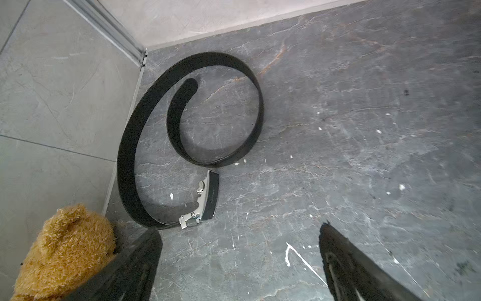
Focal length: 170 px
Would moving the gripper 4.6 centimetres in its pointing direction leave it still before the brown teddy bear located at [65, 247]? yes
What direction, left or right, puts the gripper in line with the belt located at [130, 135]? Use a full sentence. Relative to my fingers, the belt located at [130, 135] is on my left.
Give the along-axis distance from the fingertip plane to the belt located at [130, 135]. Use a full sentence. Looking down the gripper's axis, the fingertips are behind the belt located at [130, 135] by 261 millimetres.
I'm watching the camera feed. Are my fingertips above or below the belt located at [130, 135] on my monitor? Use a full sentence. The fingertips appear below the belt located at [130, 135] in the shot.
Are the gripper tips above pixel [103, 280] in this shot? Yes.
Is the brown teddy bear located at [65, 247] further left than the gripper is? yes
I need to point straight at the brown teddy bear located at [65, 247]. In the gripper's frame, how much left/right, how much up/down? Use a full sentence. To center the brown teddy bear located at [65, 247] on the tool axis, the gripper moves 232 millimetres to the left and 126 millimetres down.
